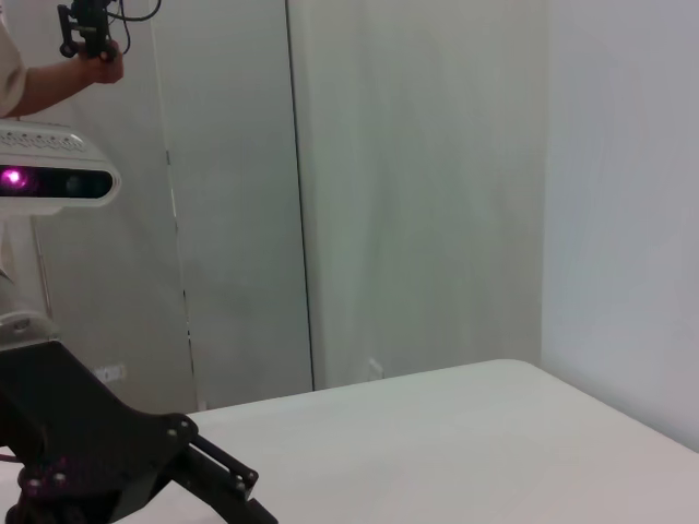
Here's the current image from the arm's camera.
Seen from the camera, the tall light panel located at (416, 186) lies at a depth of 129.3cm.
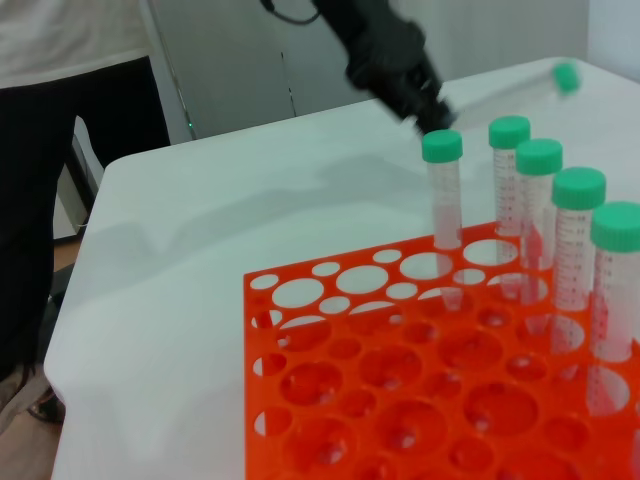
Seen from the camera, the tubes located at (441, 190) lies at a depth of 33.7cm.
